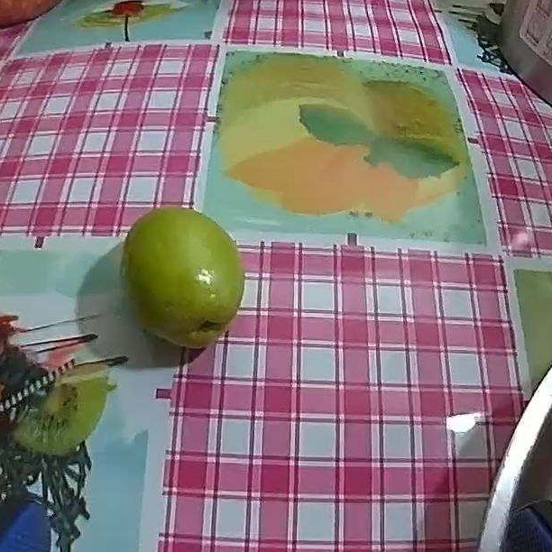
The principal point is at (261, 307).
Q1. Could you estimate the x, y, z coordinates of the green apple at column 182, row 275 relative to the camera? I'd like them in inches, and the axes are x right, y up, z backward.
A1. (-1.1, 0.7, -6.4)

